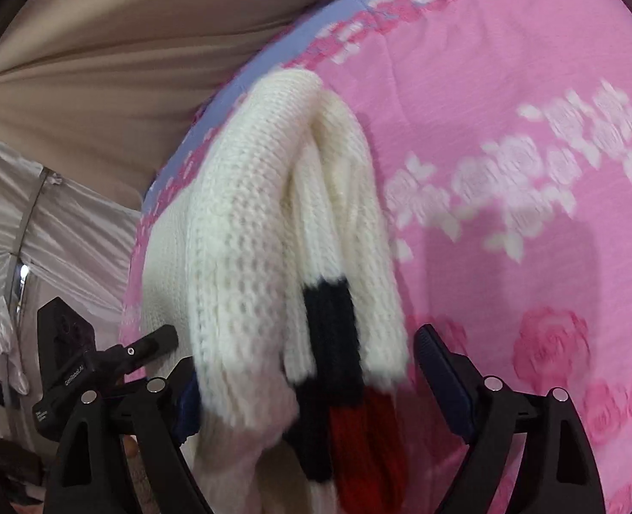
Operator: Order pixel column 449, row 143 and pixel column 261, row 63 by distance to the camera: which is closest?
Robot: pixel column 449, row 143
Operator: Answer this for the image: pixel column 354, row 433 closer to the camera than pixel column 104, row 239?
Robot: yes
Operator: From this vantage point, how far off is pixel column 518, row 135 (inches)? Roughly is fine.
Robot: 3 inches
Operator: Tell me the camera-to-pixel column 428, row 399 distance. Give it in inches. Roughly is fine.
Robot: 3 inches
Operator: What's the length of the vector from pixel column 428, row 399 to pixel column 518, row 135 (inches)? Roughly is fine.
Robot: 5 inches
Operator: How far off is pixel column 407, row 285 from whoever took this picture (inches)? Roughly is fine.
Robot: 4 inches
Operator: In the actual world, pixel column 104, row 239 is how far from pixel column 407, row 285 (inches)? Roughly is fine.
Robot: 39 inches
